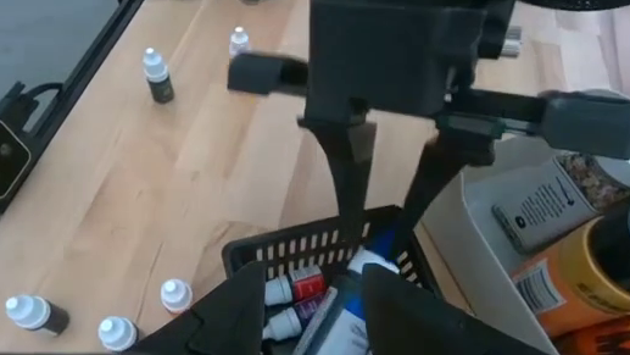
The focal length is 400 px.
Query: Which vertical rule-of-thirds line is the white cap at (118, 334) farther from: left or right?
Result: right
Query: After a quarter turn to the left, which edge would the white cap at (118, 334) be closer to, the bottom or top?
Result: bottom
